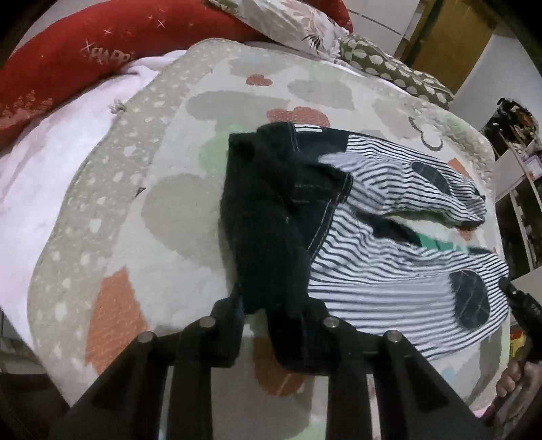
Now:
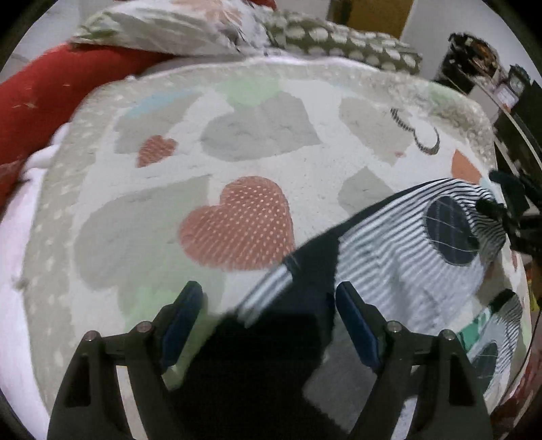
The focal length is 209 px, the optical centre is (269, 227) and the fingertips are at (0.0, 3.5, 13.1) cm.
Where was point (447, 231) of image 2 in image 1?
[428, 178]
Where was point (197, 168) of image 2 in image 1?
[283, 96]
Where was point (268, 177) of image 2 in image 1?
[322, 112]
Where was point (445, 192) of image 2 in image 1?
[433, 165]
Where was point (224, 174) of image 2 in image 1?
[298, 103]
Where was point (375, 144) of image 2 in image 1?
[391, 126]
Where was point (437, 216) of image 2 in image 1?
[423, 170]
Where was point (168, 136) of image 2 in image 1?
[268, 77]
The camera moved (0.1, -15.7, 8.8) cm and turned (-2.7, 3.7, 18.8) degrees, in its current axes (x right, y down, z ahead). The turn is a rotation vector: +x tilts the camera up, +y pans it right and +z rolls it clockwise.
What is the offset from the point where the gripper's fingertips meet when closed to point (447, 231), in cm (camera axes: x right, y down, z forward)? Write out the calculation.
In image 1: (428, 178)
Lens distortion: too large to triangulate
Estimated depth ≈ 16.3 cm
Right of the camera ≈ 19.2 cm
Down from the camera ≈ 0.4 cm
Offset = (right, down, depth) − fingertips = (19.2, 0.4, 16.3) − (0.0, 3.5, 13.1) = (19.2, -3.1, 3.2) cm
Between the fingers? no
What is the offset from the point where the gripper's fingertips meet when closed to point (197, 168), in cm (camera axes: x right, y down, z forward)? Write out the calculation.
In image 1: (283, 96)
Lens distortion: too large to triangulate
Estimated depth ≈ 17.8 cm
Right of the camera ≈ -6.6 cm
Down from the camera ≈ -5.5 cm
Offset = (right, down, depth) − fingertips = (-6.6, -5.5, 17.8) − (0.0, 3.5, 13.1) = (-6.6, -9.0, 4.7) cm
Between the fingers? no
